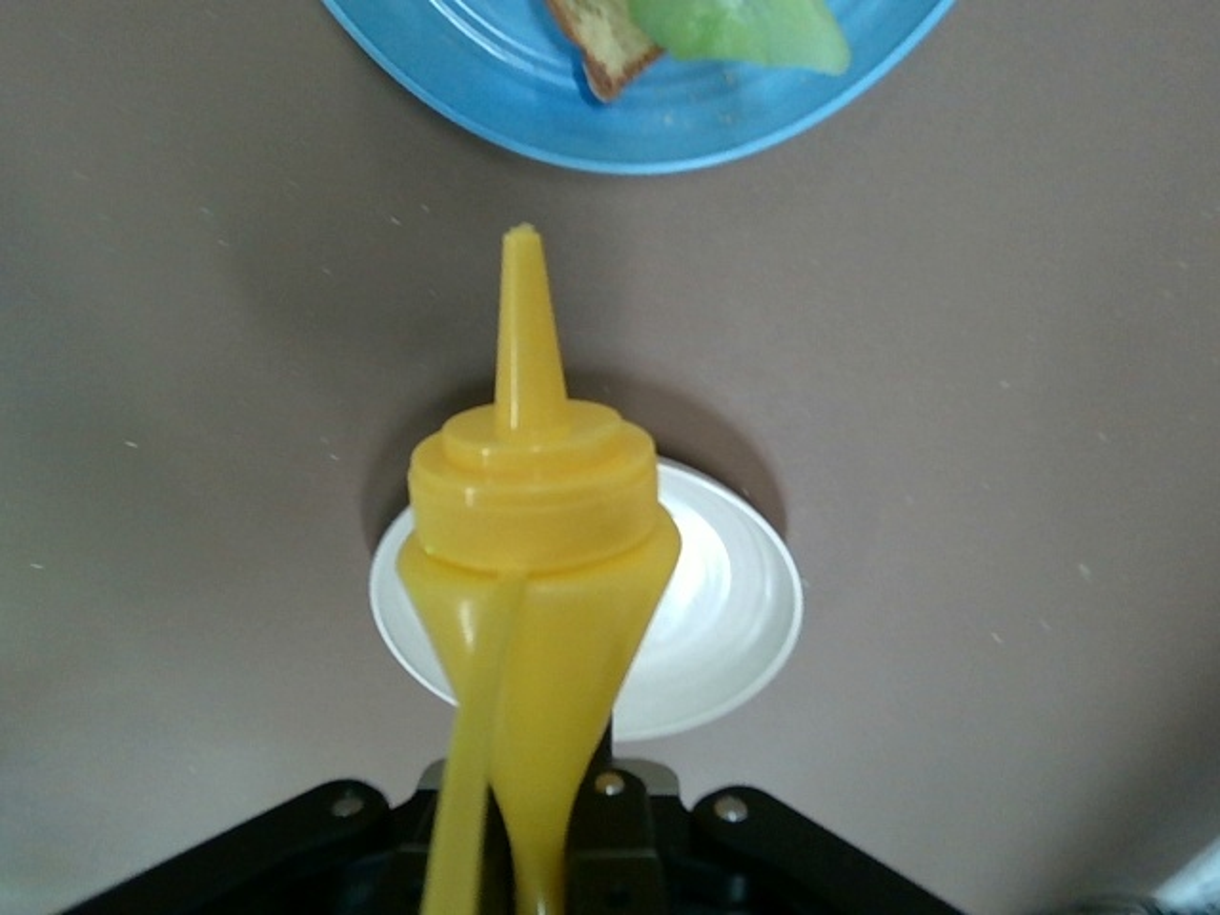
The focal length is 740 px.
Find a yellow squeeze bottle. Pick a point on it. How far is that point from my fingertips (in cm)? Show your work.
Where the fingertips would meet: pixel (566, 729), depth ≈ 16.4 cm
Yellow squeeze bottle: pixel (544, 525), depth ≈ 10.6 cm
Ahead = object depth - fingertip depth = 10.6 - 16.4 = -5.8 cm
Right of the fingertips ≈ 0.1 cm
Down from the fingertips ≈ -5.0 cm
Straight-line distance = √(ahead² + right² + down²) = √((-5.8)² + 0.1² + (-5.0)²) = 7.7 cm
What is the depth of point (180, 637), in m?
0.397
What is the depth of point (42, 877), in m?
0.591
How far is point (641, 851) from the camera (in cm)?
9.5
